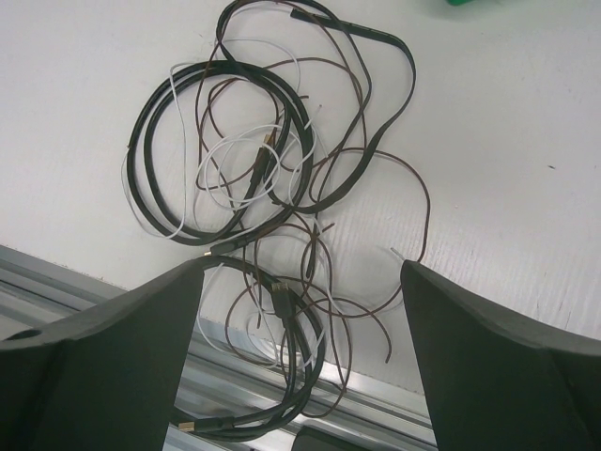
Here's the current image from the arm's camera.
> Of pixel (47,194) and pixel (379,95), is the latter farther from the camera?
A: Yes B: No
B
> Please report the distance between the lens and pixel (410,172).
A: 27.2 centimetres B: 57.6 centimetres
A
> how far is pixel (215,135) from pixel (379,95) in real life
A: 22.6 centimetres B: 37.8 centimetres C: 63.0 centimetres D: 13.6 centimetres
D
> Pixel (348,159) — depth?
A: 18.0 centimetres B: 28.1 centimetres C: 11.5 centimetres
B
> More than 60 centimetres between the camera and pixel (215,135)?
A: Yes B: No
B
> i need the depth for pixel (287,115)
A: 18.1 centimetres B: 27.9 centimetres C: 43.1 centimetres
B
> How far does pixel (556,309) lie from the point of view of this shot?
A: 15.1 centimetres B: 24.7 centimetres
B
